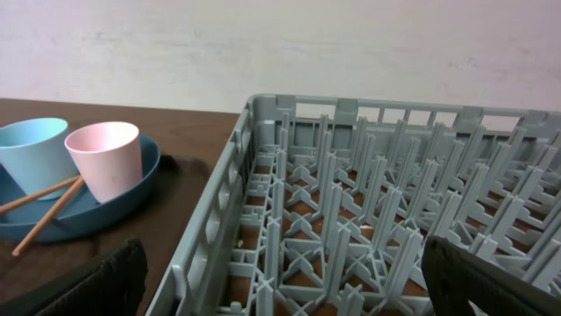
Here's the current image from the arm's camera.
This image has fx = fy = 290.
> Pick whichever of the light-blue cup located at (36,161) and the blue plate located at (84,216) is closer to the fingertips.
The blue plate
> Along the gripper's pointing direction, would the pink cup located at (98,163) lie beyond a 10 centimeters advance?
Yep
> Is it a move to the right to line the TCP up with the pink cup located at (98,163)?
Nope
